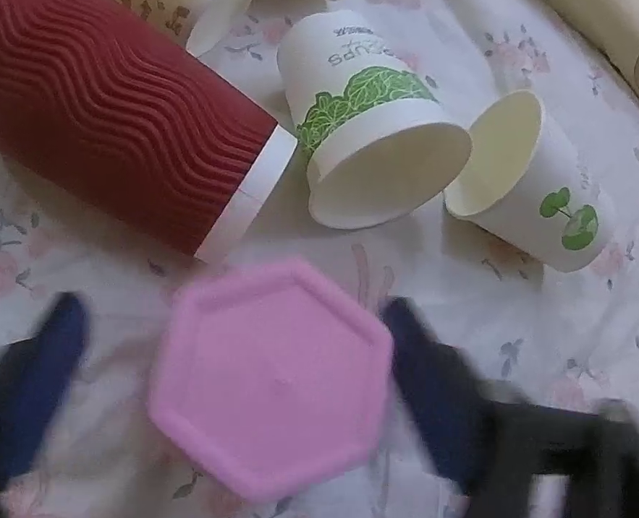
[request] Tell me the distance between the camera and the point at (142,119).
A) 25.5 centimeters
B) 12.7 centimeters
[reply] B
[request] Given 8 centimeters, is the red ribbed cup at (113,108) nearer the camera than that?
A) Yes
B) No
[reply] B
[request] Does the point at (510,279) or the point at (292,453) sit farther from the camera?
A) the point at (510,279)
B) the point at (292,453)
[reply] A
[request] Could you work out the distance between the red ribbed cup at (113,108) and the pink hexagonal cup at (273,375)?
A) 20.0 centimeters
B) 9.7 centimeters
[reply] B
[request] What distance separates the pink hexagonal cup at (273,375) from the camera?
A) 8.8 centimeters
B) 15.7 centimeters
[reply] A
